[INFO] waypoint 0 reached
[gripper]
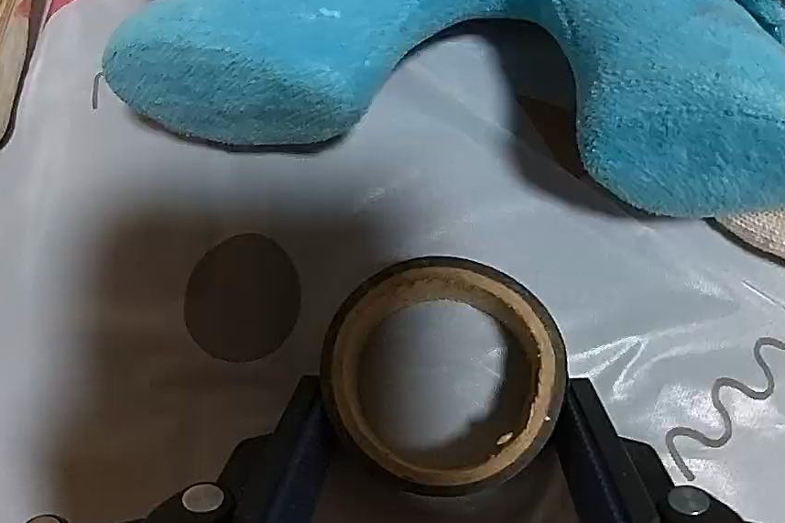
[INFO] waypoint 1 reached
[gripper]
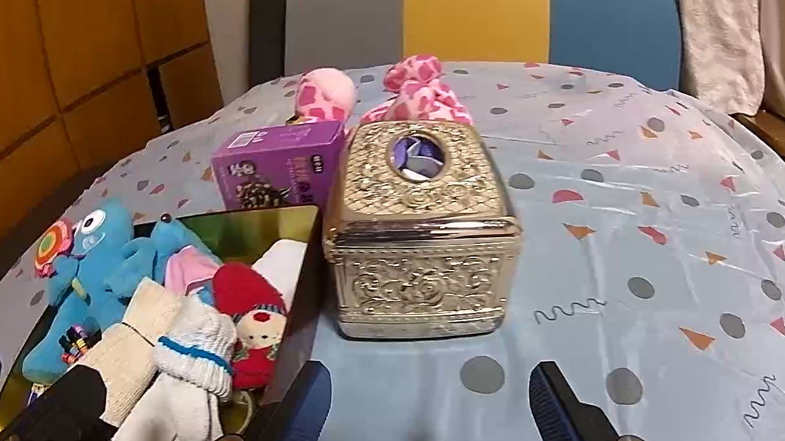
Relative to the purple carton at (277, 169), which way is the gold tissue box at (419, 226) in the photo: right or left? right
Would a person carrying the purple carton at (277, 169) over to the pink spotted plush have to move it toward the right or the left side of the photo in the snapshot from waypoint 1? right
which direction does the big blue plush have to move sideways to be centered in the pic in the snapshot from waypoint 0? left
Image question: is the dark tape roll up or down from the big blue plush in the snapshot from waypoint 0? down
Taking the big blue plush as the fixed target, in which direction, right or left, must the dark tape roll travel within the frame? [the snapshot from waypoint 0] right
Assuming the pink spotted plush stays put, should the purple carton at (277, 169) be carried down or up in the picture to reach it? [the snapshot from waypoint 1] up
